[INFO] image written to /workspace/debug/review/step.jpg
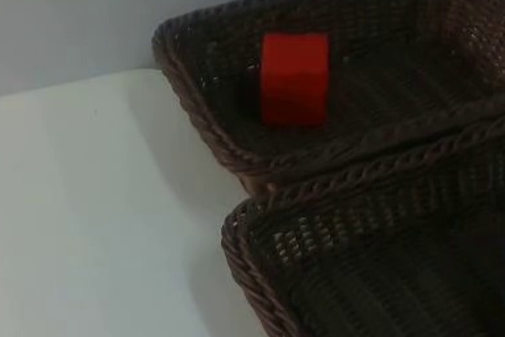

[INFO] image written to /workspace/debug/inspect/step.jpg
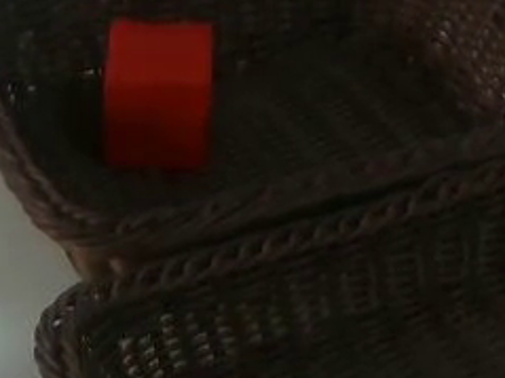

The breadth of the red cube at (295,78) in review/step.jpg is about 2.0 inches.
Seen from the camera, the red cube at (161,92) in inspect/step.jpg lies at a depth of 23.1 inches.
